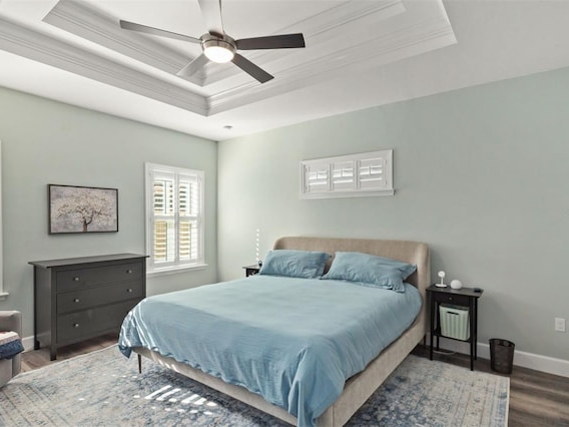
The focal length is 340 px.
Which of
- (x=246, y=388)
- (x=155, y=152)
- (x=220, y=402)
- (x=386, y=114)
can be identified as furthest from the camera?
(x=155, y=152)

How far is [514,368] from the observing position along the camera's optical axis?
3144 mm

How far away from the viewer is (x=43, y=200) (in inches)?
146

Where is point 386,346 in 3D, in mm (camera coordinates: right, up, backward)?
(760, -993, -2522)

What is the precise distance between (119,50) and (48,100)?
138 centimetres

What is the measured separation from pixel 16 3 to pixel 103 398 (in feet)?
9.78

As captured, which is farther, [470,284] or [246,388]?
[470,284]

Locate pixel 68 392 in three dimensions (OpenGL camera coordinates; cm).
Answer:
(-172, -142, -267)

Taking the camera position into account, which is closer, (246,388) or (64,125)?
(246,388)

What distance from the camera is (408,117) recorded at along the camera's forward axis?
12.7 ft

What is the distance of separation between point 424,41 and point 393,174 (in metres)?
1.58

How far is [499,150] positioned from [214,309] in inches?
120

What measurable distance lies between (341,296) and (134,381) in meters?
1.91

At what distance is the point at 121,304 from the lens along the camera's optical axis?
3.88m

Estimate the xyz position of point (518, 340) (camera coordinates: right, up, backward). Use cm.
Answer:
(222, -120, -321)

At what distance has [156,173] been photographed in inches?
192

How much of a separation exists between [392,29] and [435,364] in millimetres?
3010

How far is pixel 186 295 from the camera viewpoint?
9.75 feet

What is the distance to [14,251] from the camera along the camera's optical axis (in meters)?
3.49

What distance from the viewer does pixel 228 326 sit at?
2.26 meters

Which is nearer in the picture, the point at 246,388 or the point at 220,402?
the point at 246,388

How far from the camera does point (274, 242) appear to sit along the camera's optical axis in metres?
4.96

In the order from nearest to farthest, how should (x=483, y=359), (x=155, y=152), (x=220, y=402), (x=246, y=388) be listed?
(x=246, y=388)
(x=220, y=402)
(x=483, y=359)
(x=155, y=152)
